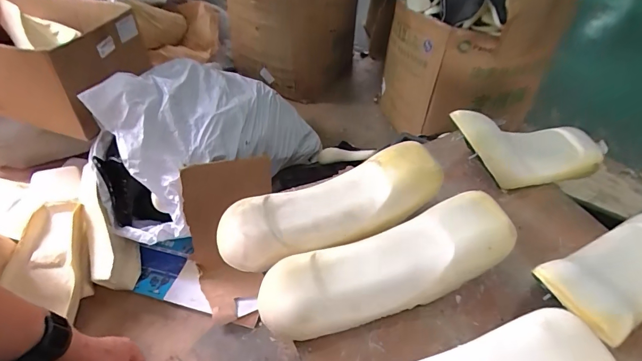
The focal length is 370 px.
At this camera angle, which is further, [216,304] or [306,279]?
[216,304]

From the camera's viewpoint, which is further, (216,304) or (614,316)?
(216,304)

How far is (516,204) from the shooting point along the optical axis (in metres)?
0.949

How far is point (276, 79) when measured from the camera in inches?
83.33

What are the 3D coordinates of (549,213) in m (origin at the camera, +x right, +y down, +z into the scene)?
(0.574, 0.082, 0.933)

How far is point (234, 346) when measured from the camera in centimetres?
114.6

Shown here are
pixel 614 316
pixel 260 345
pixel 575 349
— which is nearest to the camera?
pixel 575 349

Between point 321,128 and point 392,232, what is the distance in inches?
47.68

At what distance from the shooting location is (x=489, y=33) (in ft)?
4.286

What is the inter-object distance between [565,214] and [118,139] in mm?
1307

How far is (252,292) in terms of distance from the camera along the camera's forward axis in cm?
123.1

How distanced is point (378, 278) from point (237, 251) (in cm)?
29.4

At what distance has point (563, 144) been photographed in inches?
39.48

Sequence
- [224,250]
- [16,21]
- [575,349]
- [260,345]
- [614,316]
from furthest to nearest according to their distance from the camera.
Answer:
[16,21]
[260,345]
[224,250]
[614,316]
[575,349]

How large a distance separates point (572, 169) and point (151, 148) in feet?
4.092

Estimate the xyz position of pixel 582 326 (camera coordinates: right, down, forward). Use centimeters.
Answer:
(39.7, 22.2, 56.5)

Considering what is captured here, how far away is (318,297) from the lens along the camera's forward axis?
656 millimetres

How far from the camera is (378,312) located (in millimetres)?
707

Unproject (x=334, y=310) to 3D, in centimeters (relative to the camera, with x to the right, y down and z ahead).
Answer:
(2.3, 23.4, 66.5)

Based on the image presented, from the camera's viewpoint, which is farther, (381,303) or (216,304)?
(216,304)

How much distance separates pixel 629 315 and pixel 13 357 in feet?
2.795

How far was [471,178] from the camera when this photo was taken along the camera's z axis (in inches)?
40.27

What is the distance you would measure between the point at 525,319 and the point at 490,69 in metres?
0.993
